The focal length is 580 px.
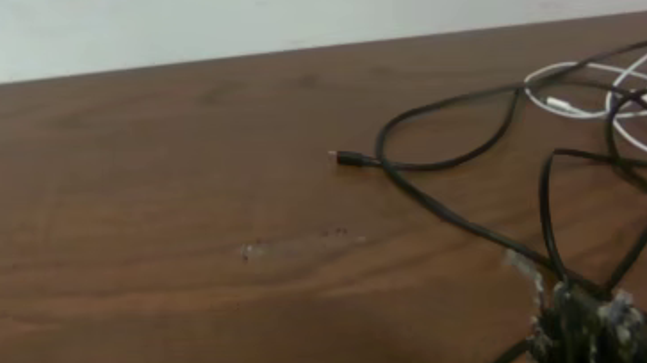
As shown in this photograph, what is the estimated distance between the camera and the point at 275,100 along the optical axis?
1.704 feet

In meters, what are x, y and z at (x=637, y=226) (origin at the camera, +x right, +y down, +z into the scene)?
(0.184, 0.026, 0.379)

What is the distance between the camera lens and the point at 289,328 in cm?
31.2

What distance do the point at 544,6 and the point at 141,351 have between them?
0.554m

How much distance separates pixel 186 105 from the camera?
1.695ft

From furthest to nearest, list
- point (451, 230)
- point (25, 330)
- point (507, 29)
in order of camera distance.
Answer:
point (507, 29)
point (451, 230)
point (25, 330)

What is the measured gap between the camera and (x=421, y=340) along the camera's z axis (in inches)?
12.11

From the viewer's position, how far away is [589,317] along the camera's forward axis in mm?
90

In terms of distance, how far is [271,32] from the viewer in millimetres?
598

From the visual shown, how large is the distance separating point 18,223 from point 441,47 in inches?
17.06

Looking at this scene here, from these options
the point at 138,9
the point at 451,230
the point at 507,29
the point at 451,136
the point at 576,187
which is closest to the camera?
the point at 451,230

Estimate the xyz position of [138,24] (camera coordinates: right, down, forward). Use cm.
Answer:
(-19.0, -16.1, 56.2)

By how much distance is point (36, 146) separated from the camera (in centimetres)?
46.2

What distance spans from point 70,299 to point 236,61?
0.336 meters

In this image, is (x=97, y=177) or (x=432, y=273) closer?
(x=432, y=273)

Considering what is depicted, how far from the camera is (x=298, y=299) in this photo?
32.8 cm

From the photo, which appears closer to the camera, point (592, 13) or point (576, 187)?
point (576, 187)

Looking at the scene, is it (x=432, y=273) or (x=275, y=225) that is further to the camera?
(x=275, y=225)

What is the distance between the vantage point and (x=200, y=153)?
45.1 cm

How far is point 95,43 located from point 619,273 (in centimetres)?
48.9

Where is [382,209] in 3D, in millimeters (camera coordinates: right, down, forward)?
(36, 18, 394)

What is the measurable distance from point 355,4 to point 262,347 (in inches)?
16.03

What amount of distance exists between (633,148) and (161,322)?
1.150 ft
